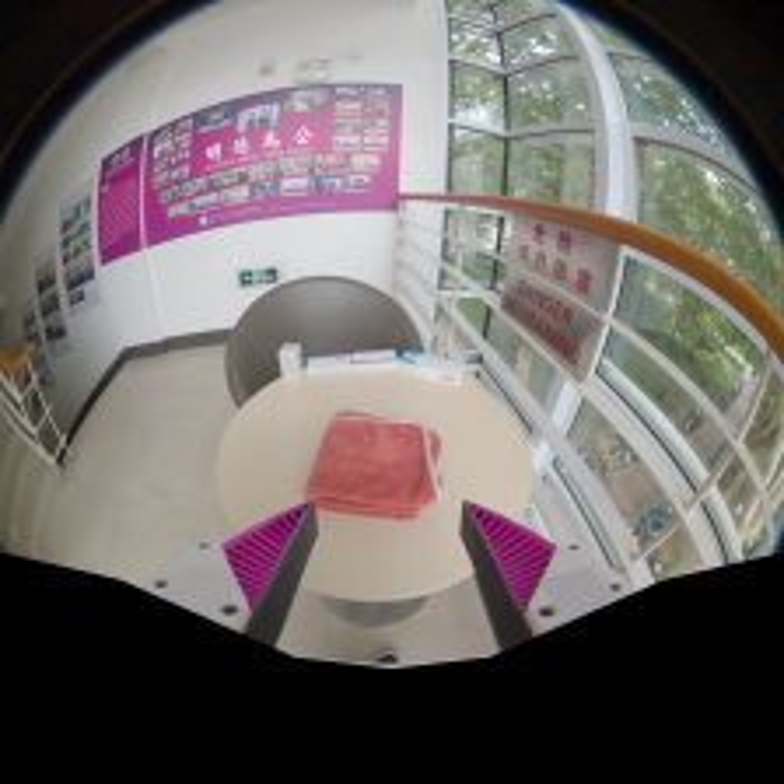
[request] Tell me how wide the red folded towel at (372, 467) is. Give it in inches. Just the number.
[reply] 7.7
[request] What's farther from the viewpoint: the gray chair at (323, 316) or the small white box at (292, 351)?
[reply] gray chair
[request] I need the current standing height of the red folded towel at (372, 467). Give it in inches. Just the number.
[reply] 2.2
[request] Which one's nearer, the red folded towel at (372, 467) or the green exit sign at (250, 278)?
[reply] red folded towel
